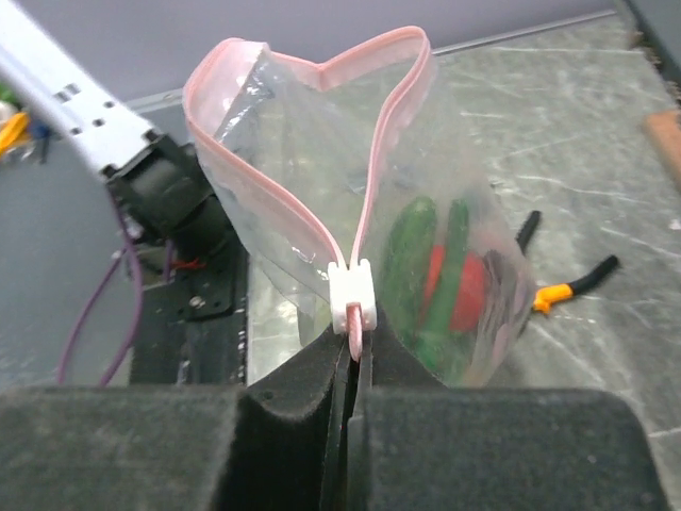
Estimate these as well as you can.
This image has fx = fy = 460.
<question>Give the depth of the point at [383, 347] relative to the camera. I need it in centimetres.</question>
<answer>About 10.1 cm.</answer>
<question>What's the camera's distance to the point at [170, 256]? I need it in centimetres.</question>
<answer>About 53.6 cm.</answer>
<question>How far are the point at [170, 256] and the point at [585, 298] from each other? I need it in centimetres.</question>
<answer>About 43.7 cm.</answer>
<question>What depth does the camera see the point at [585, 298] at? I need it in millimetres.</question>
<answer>About 408 mm.</answer>
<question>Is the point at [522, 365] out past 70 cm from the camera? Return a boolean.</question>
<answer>False</answer>
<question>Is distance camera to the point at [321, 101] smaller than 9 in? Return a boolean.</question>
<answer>True</answer>
